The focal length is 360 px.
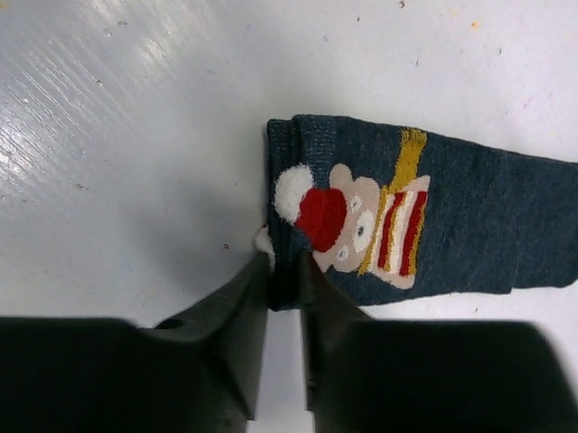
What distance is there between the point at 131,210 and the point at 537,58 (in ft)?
0.689

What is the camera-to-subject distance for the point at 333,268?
0.149 meters

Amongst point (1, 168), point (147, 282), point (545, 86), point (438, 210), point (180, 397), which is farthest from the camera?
point (545, 86)

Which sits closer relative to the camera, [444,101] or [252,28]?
[252,28]

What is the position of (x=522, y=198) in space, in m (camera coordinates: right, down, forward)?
(0.123, -0.009, 0.192)

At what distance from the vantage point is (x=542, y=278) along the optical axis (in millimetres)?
227

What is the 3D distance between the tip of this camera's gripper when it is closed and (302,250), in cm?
1.3

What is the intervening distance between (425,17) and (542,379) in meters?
0.161

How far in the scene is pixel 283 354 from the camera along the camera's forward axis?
16.5cm

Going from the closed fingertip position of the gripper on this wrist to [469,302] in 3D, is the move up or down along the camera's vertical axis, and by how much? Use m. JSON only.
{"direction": "down", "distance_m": 0.034}

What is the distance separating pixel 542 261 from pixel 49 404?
25.9 centimetres

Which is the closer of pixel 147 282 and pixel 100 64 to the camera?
pixel 100 64

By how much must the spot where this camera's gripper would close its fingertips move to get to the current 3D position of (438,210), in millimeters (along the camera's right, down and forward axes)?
(72, -20, 17)

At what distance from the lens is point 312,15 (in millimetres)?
132

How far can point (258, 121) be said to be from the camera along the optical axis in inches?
5.27

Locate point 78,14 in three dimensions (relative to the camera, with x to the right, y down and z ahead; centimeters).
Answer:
(-6.5, -6.0, 10.5)

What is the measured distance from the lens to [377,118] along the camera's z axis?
0.154 m

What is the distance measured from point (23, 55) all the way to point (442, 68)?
0.160 metres

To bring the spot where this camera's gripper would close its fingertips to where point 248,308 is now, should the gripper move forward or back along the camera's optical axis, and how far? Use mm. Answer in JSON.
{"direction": "back", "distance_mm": 46}

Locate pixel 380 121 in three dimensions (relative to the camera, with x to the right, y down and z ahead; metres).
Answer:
(0.037, -0.041, 0.155)

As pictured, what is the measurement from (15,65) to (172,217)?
2.51 inches

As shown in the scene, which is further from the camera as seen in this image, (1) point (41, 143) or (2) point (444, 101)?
(2) point (444, 101)

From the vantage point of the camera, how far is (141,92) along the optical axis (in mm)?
116

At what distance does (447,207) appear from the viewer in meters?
0.167

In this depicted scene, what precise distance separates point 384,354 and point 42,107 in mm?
122

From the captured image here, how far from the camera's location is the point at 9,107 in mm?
103

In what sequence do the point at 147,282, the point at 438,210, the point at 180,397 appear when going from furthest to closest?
1. the point at 438,210
2. the point at 147,282
3. the point at 180,397
